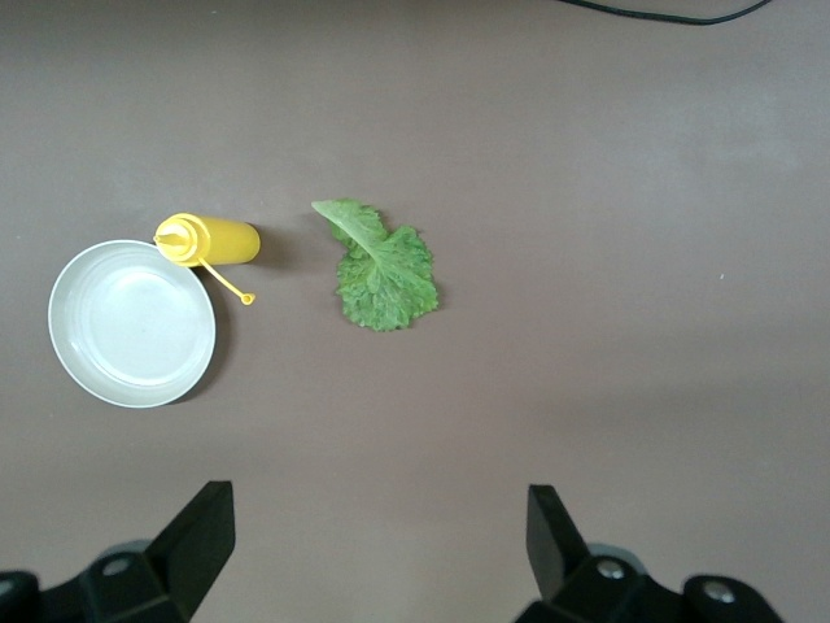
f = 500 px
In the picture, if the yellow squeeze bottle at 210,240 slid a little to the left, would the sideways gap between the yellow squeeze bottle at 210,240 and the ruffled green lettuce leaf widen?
yes
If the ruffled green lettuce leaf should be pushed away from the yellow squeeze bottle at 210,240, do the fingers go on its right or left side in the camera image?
left
